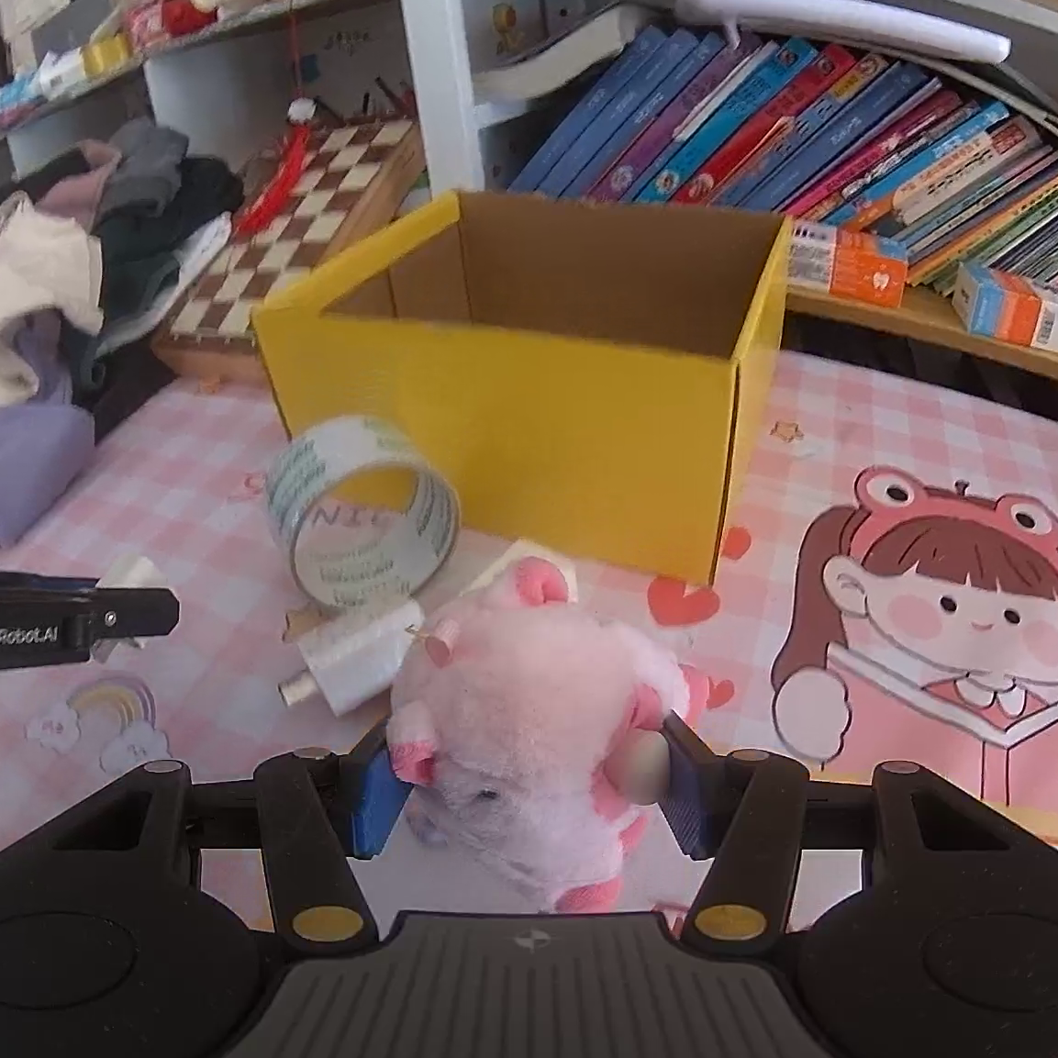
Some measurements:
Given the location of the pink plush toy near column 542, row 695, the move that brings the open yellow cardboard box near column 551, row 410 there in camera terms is 0.8 cm to the left, 8.4 cm down and 16.9 cm back.
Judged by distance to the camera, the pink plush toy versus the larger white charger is closer.
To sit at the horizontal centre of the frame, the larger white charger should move right.
